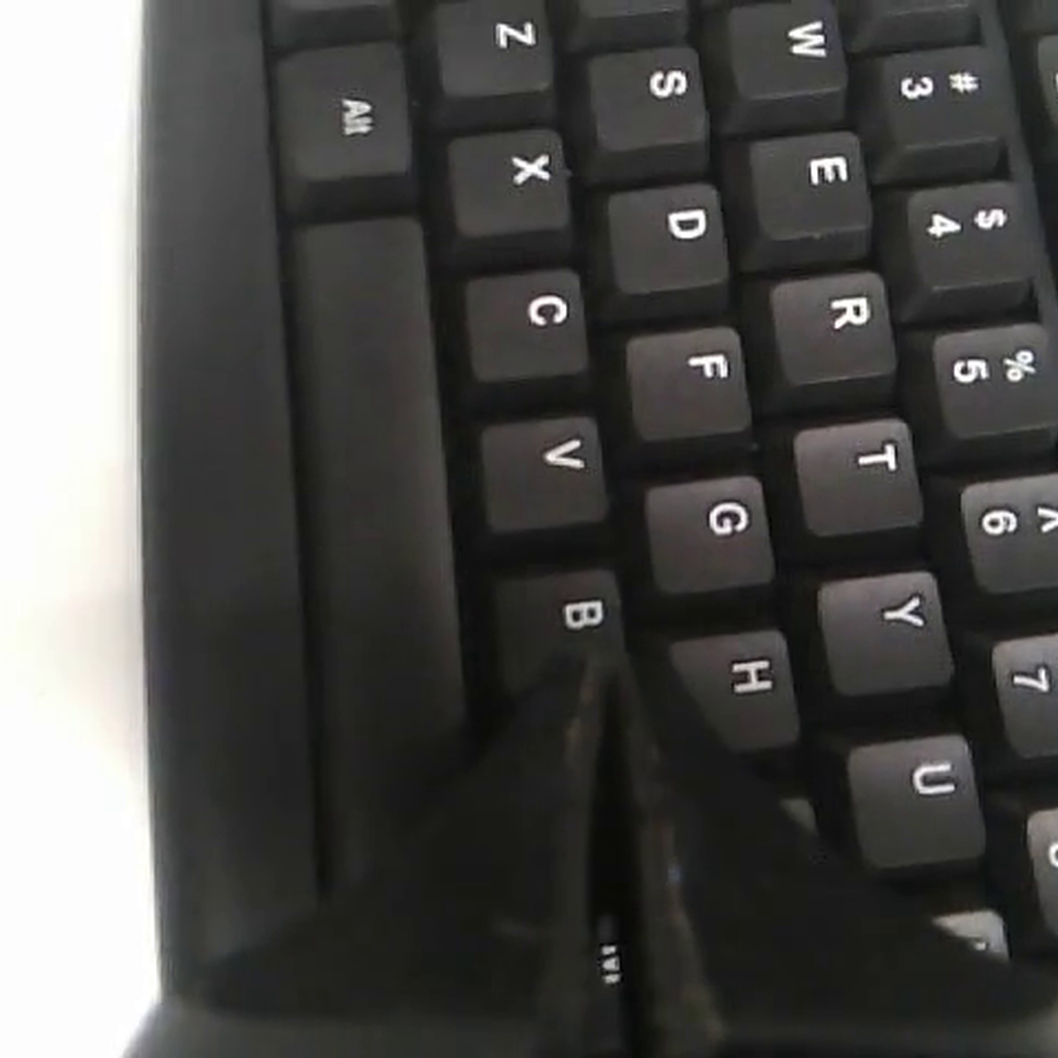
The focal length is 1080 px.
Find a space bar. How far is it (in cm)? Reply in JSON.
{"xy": [380, 563], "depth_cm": 12.8}
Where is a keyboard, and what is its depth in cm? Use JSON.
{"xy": [801, 351], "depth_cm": 13.4}
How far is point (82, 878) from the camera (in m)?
0.14
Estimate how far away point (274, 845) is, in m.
0.12
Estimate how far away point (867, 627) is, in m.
0.13
